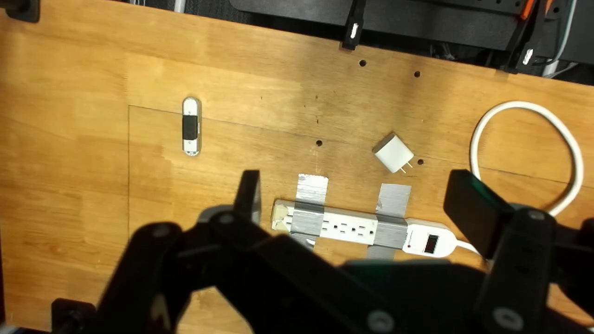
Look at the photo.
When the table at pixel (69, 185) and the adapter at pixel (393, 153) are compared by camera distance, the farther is the table.
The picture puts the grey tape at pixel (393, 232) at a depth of 21 inches.
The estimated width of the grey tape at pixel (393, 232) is 2 inches.
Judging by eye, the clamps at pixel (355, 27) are 19 inches from the camera.
